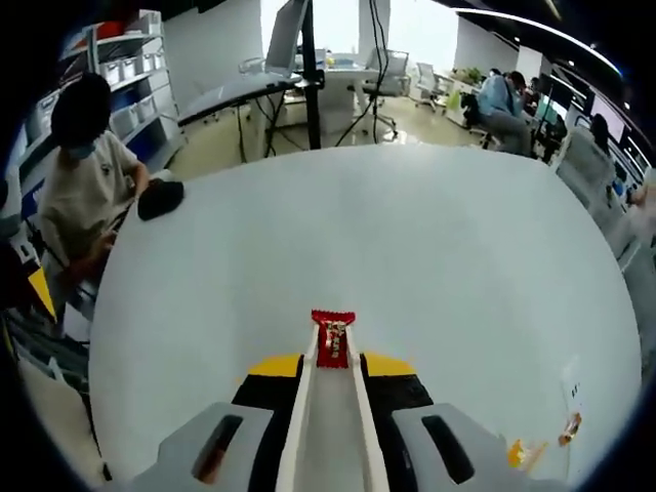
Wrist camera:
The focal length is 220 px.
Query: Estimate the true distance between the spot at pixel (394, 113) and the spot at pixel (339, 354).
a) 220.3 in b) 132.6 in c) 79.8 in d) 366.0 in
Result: b
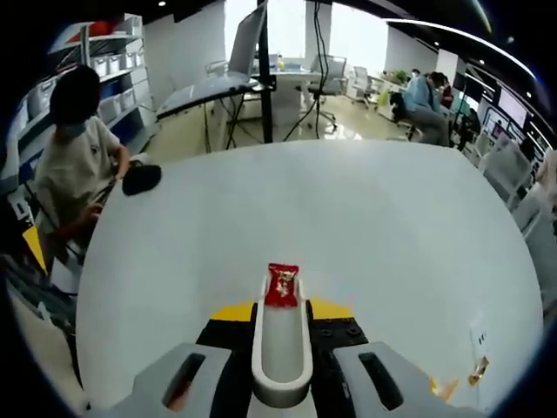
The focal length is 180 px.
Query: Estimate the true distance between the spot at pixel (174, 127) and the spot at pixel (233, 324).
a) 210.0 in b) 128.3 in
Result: b
